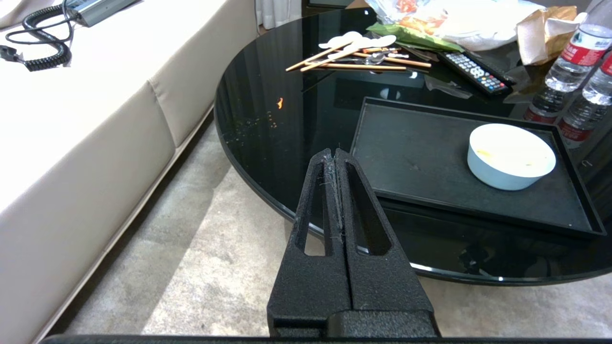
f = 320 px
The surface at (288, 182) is 0 in above the table.
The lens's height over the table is 15 in.
